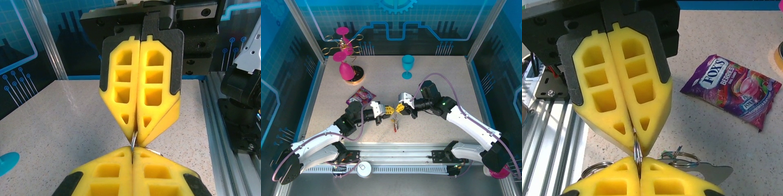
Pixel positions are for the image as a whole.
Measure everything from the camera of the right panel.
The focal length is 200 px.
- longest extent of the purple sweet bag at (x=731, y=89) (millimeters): 164
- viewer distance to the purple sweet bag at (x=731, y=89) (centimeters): 38.8
